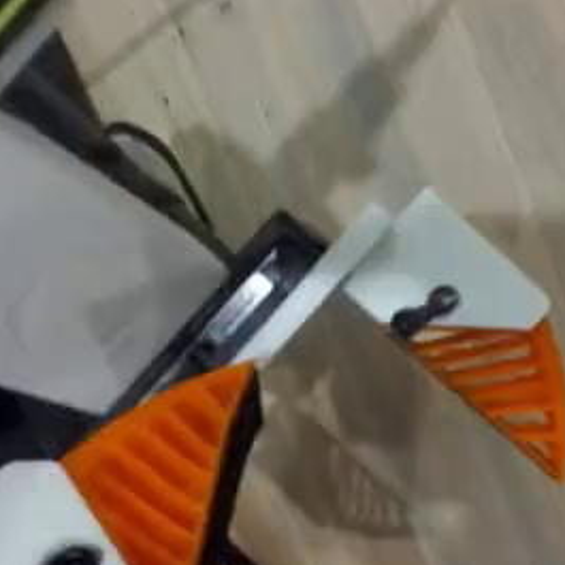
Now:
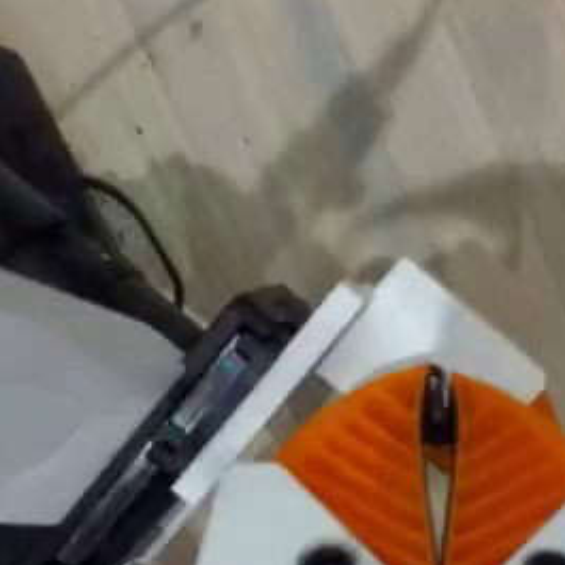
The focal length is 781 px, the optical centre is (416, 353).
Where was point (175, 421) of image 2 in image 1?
[216, 323]
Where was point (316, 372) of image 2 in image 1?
[342, 289]
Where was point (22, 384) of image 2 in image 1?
[89, 259]
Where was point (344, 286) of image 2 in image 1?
[374, 207]
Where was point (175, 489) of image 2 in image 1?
hidden
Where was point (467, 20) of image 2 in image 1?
[479, 9]
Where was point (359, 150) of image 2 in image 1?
[372, 126]
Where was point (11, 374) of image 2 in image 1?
[82, 246]
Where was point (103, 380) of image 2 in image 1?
[155, 270]
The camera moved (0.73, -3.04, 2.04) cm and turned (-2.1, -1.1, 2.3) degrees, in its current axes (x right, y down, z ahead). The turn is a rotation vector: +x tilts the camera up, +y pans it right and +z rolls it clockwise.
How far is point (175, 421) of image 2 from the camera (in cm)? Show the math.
Same point in image 1: (216, 323)
Lens distortion: small
Without the rotation = (216, 323) rotated by (2.1, 1.1, -2.3) degrees = (230, 302)
Disparity in y = 302 - 421 = -119 px
Pixels from centre = 302 - 353 = -51 px
Depth = (focal length * move down - pixels from centre * move ahead) / disparity = (781 * (-3.04) - (-51) * 2.04) / (-119) = (-2374.24 - (-104.04)) / (-119) = -2270.2 / (-119) = 19.1 cm
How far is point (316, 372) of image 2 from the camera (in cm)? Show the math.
Same point in image 1: (342, 289)
Lens distortion: small
Without the rotation = (342, 289) rotated by (2.1, 1.1, -2.3) degrees = (354, 263)
Disparity in y = 263 - 372 = -109 px
Pixels from centre = 263 - 353 = -90 px
Depth = (focal length * move down - pixels from centre * move ahead) / disparity = (781 * (-3.04) - (-90) * 2.04) / (-109) = (-2374.24 - (-183.6)) / (-109) = -2190.64 / (-109) = 20.1 cm
